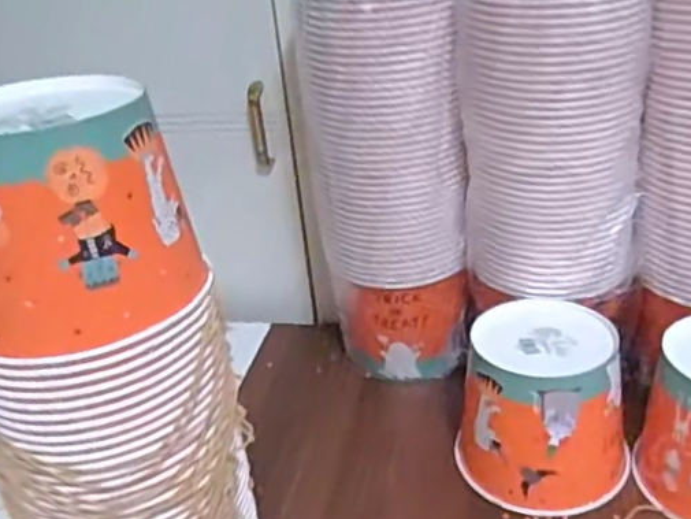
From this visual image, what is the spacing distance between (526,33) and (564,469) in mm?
379

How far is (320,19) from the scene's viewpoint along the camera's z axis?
0.707 meters

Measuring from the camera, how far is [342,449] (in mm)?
799

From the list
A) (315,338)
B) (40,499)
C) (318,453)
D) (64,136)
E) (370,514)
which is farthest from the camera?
(315,338)

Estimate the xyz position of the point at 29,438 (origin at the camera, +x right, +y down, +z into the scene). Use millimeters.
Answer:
(-198, 112, 504)

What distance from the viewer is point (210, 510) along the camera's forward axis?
557mm

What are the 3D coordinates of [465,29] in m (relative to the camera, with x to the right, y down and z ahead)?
(0.109, -0.208, 0.687)

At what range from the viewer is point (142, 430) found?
1.679ft

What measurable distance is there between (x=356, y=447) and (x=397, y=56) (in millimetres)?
393

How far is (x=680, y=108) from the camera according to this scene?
0.659m

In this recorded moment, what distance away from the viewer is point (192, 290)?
1.715 ft

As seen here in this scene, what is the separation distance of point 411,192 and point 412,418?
0.798ft

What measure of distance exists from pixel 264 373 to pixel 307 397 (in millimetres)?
77

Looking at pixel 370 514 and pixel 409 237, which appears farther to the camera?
pixel 409 237

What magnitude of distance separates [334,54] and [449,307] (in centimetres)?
30.2

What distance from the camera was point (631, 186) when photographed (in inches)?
28.20

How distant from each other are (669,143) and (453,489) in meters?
0.375

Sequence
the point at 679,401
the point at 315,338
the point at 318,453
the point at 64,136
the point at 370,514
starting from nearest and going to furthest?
the point at 64,136, the point at 679,401, the point at 370,514, the point at 318,453, the point at 315,338

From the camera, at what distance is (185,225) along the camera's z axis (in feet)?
1.716

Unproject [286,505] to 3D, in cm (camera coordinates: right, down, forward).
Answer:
(-5.4, 22.8, 72.7)

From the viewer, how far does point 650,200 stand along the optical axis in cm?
70.9

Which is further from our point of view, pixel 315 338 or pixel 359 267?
pixel 315 338

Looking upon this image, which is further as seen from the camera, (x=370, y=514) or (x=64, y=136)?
(x=370, y=514)
